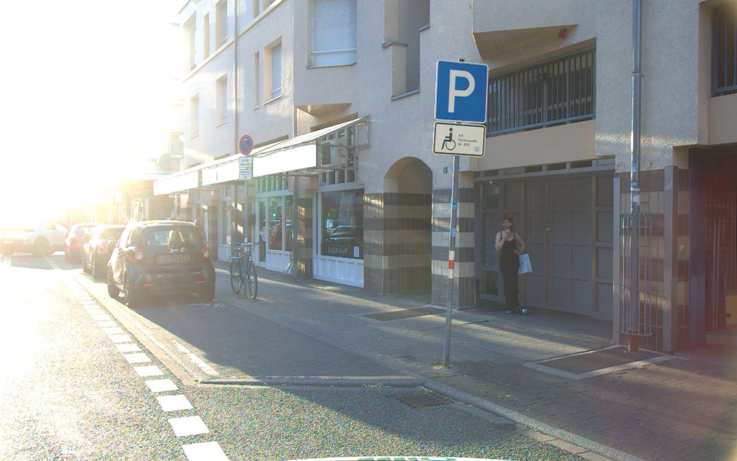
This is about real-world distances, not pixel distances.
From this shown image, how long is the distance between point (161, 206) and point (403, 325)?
113 ft

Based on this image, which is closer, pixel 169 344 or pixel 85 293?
pixel 169 344

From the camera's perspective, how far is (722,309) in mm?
7928

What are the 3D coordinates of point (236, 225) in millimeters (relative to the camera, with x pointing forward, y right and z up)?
(20789, -4622, 34)

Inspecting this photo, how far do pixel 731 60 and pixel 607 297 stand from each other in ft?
13.2

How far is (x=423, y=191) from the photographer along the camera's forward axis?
44.5 ft

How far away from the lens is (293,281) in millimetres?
16051

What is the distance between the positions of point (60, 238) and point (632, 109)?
27.4 meters

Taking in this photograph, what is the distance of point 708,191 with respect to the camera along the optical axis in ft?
25.8

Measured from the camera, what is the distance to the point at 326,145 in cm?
1416

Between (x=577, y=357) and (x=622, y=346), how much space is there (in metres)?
0.92

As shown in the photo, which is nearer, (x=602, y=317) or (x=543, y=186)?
(x=602, y=317)

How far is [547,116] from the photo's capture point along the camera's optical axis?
35.3 feet

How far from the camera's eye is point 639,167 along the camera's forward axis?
7.42 m

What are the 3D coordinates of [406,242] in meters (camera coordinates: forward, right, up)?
(13.31, 0.68, -0.33)

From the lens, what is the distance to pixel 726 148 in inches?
318

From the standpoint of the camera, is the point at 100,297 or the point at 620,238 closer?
the point at 620,238

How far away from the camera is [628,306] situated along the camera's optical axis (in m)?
7.60

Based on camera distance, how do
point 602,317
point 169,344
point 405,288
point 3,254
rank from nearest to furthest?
point 169,344 < point 602,317 < point 405,288 < point 3,254

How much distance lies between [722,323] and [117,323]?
8.86 meters

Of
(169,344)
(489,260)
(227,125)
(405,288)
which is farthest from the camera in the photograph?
(227,125)

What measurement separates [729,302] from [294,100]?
11.6 m

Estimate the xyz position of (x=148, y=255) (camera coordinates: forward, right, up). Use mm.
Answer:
(11595, -4225, -508)
